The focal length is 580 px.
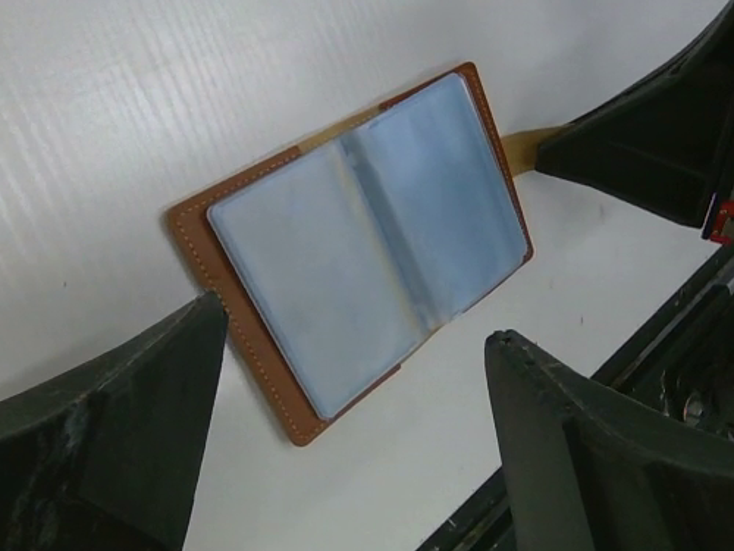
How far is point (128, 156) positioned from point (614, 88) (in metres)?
0.284

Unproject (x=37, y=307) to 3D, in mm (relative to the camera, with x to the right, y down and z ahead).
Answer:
(-101, 10, 178)

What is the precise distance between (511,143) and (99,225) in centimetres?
19.7

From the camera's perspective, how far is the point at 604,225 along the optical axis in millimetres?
341

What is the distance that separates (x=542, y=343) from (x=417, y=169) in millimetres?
129

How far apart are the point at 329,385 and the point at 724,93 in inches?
7.53

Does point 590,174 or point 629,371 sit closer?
point 590,174

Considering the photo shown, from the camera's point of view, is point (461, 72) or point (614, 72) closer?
point (461, 72)

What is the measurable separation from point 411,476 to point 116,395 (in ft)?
0.637

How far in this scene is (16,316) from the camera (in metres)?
0.175

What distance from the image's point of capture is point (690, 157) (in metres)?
0.235

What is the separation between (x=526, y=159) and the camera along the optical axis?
0.295m

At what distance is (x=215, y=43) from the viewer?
206 millimetres

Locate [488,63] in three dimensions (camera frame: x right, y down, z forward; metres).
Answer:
(0.060, -0.105, 0.282)

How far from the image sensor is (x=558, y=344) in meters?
0.321

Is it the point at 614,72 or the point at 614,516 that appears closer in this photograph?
the point at 614,516

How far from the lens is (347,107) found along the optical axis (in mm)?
237

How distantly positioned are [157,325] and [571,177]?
21.0cm

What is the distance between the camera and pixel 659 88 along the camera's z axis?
0.230 metres

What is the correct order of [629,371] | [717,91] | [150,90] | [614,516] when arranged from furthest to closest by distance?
1. [629,371]
2. [717,91]
3. [150,90]
4. [614,516]

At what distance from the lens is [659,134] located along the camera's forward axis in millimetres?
239

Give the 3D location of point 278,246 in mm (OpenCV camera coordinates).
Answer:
(-33, -11, 215)

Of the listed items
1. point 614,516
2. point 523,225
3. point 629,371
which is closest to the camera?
point 614,516
